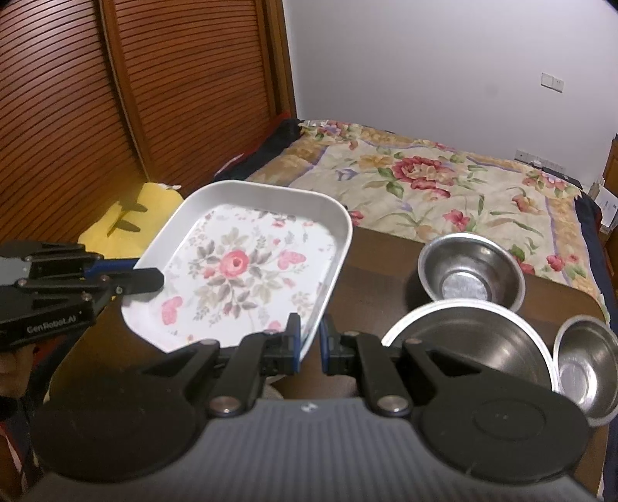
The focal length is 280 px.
Question: Could you check if pixel column 82, row 282 is closer to the camera than 9 cm?
Answer: nope

Question: What's the range from the camera to pixel column 338, row 241? [centimetres]
Answer: 18.5 cm

Question: Which is closer to the camera if you compare pixel column 463, row 346 and pixel column 338, row 61?
Answer: pixel column 463, row 346

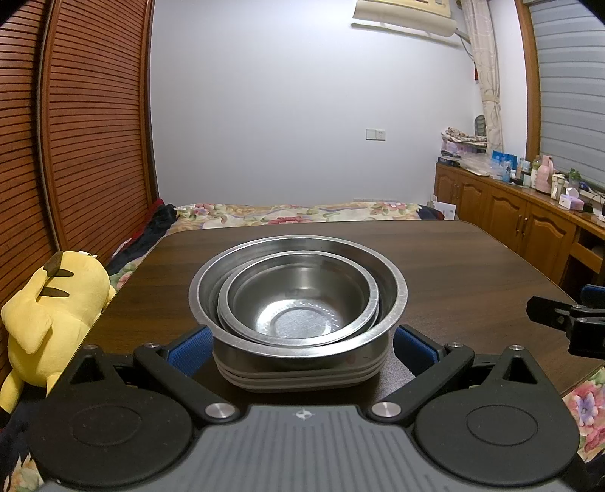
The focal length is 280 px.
Question: Could you check if pixel column 144, row 111 is closer to the camera than 300 cm?
Answer: yep

Question: What's the range from the camera to pixel column 344, row 82? [centimetres]
Answer: 190.8 cm

Question: Which is closer to the camera if you compare pixel column 396, row 153 and pixel column 117, row 176?
Answer: pixel column 117, row 176

